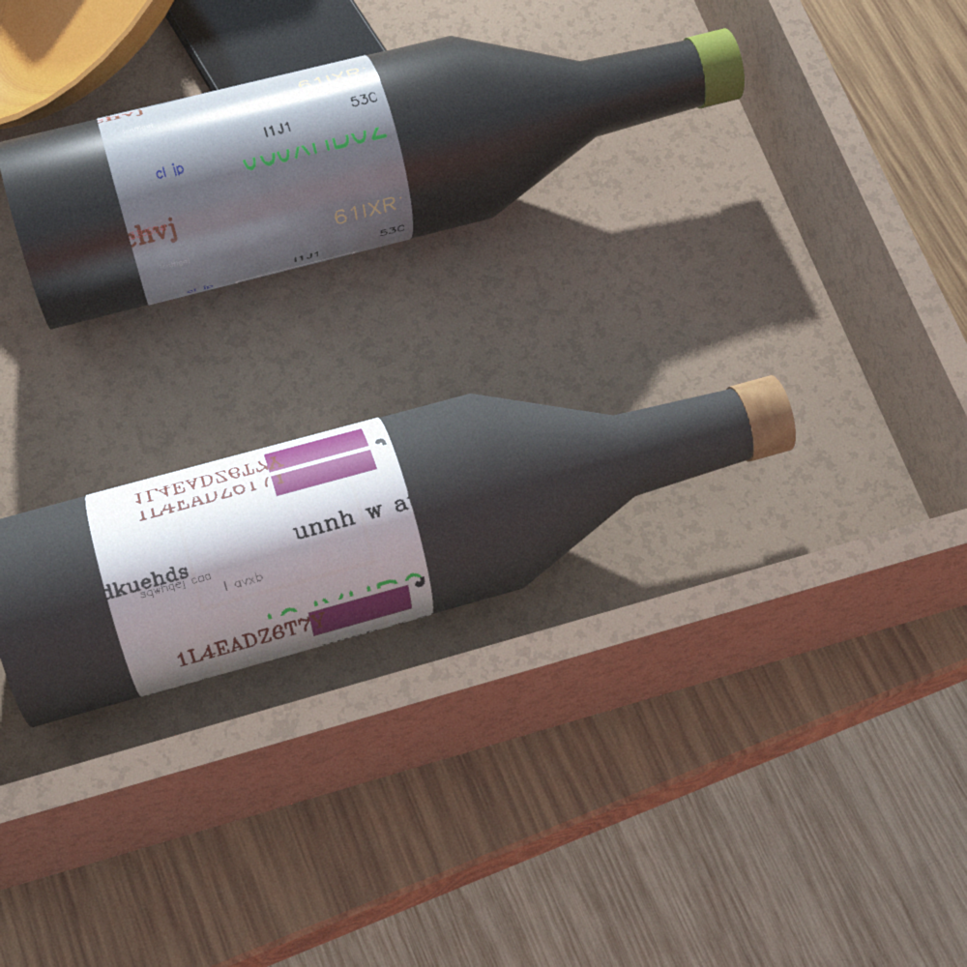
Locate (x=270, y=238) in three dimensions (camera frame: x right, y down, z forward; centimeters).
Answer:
(-8.4, -9.6, 71.0)

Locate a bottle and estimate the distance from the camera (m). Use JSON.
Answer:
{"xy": [323, 162], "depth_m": 0.702}

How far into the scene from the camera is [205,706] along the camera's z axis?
0.684 metres

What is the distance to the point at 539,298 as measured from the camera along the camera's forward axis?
76.3 cm

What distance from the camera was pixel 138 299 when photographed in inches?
28.25

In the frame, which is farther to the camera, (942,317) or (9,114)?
(9,114)

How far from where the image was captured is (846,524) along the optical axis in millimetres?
721

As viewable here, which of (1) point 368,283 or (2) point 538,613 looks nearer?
(2) point 538,613

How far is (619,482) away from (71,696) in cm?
21.2

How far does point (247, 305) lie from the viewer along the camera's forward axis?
759 mm

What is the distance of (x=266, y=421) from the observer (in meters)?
0.736

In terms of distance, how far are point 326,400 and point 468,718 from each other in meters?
0.163

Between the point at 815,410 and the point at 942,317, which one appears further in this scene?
the point at 815,410

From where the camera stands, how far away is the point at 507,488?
25.38 inches

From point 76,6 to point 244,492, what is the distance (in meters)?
0.280

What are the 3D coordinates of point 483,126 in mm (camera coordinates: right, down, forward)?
(0, -140, 711)

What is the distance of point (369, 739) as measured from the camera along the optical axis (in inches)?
24.83

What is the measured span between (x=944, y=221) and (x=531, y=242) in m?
0.180
